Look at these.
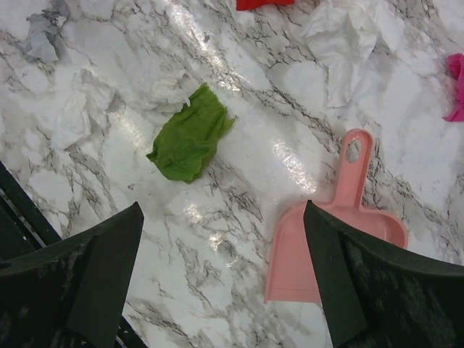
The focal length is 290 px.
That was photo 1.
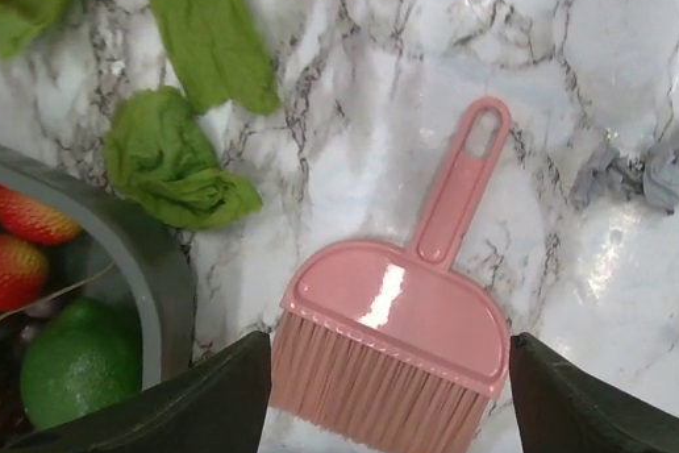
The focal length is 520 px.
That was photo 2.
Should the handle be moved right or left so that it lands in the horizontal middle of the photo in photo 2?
Left
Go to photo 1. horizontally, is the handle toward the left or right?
Right
